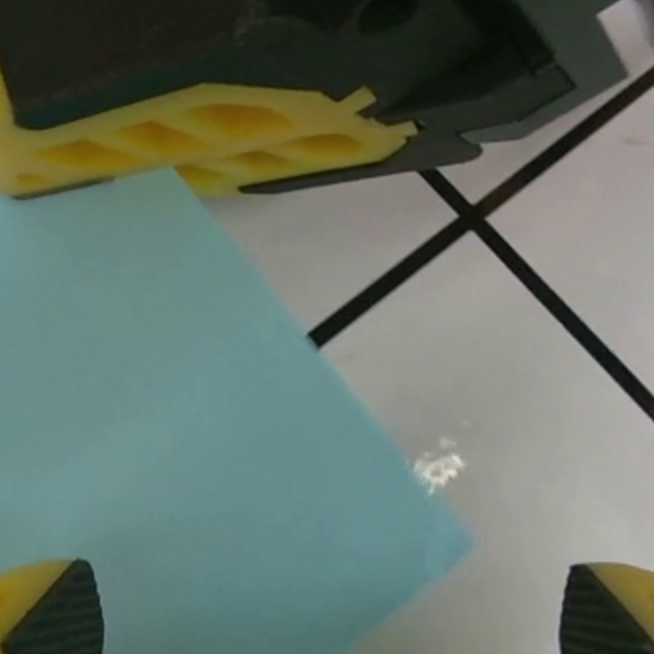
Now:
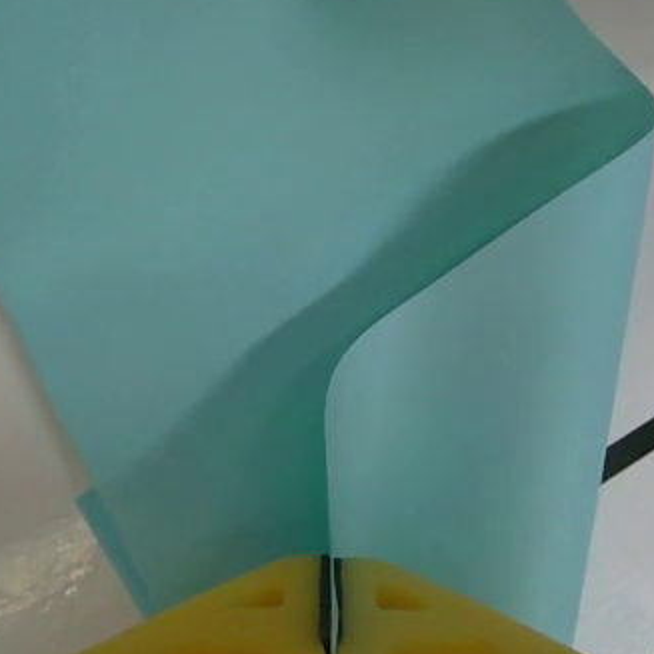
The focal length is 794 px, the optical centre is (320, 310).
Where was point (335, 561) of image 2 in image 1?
on the gripper
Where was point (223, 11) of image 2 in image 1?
out of view
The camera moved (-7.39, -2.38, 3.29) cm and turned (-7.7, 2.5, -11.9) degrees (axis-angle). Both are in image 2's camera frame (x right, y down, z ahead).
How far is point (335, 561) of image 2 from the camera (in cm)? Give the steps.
Match in image 1: it moves with the camera, so can't triangulate
Estimated depth ~ 8.9 cm
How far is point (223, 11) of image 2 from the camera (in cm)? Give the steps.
Match in image 1: out of view, so can't triangulate
Estimated depth ~ 11.6 cm
